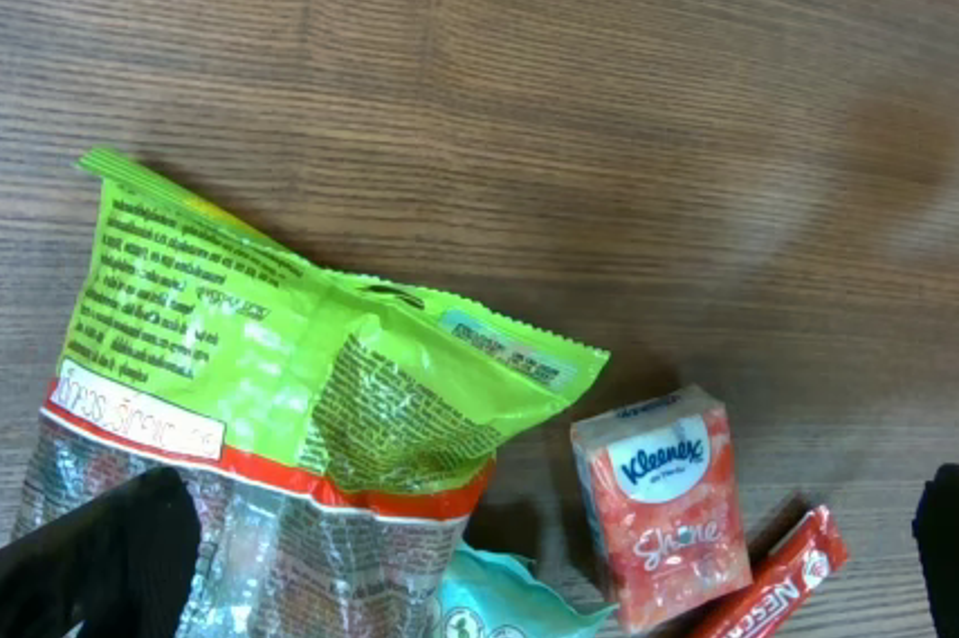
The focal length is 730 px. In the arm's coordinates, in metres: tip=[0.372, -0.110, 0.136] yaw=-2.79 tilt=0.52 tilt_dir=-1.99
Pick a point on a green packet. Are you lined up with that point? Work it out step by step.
Green packet: at (331, 389)
Spot straight below the gripper: (408, 338)
Gap right in the picture ~ -0.021 m
Gap up in the picture ~ -0.010 m
Picture right, in the arm's axes = (cos(yaw), sin(yaw)) = (cos(-2.79), sin(-2.79)) = (-0.939, -0.344)
Picture up, in the arm's axes = (-sin(yaw), cos(yaw)) = (0.344, -0.939)
Move = gap right * picture right + gap up * picture up = -0.021 * (-0.939, -0.344) + (-0.010) * (0.344, -0.939) = (0.016, 0.017) m
Goal = tip + move = (0.372, -0.110) + (0.016, 0.017) = (0.388, -0.093) m
Distance to move = sqrt(0.016**2 + 0.017**2) = 0.023 m
Lined up (within 0.02 m)? 0.023 >= 0.02, so no
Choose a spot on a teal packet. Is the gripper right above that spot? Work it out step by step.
Teal packet: at (501, 614)
Spot straight below the gripper: (408, 338)
Gap right in the picture ~ 0.030 m
Gap up in the picture ~ -0.094 m
Picture right, in the arm's axes = (cos(yaw), sin(yaw)) = (cos(-2.79), sin(-2.79)) = (-0.939, -0.344)
Picture up, in the arm's axes = (-sin(yaw), cos(yaw)) = (0.344, -0.939)
Move = gap right * picture right + gap up * picture up = 0.030 * (-0.939, -0.344) + (-0.094) * (0.344, -0.939) = (-0.061, 0.078) m
Goal = tip + move = (0.372, -0.110) + (-0.061, 0.078) = (0.311, -0.032) m
Distance to move = sqrt((-0.061)**2 + 0.078**2) = 0.099 m
Lined up (within 0.02 m)? 0.099 >= 0.02, so no
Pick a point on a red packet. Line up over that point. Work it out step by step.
Red packet: at (652, 448)
Spot straight below the gripper: (408, 338)
Gap right in the picture ~ 0.082 m
Gap up in the picture ~ -0.045 m
Picture right, in the arm's axes = (cos(yaw), sin(yaw)) = (cos(-2.79), sin(-2.79)) = (-0.939, -0.344)
Picture up, in the arm's axes = (-sin(yaw), cos(yaw)) = (0.344, -0.939)
Move = gap right * picture right + gap up * picture up = 0.082 * (-0.939, -0.344) + (-0.045) * (0.344, -0.939) = (-0.092, 0.014) m
Goal = tip + move = (0.372, -0.110) + (-0.092, 0.014) = (0.280, -0.096) m
Distance to move = sqrt((-0.092)**2 + 0.014**2) = 0.093 m
Lined up to begin with (within 0.02 m)? 0.093 >= 0.02, so no
